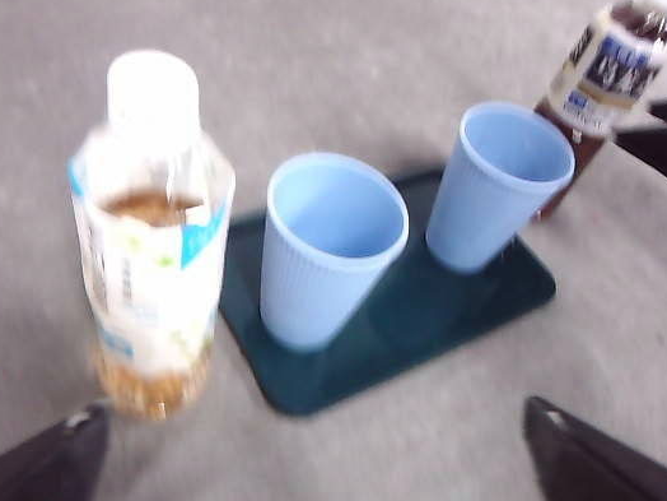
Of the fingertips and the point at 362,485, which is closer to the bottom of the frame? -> the point at 362,485
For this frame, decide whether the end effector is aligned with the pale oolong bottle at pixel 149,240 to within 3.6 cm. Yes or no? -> no
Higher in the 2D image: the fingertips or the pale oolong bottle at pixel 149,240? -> the pale oolong bottle at pixel 149,240
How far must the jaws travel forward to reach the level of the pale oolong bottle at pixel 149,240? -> roughly 10.2 cm
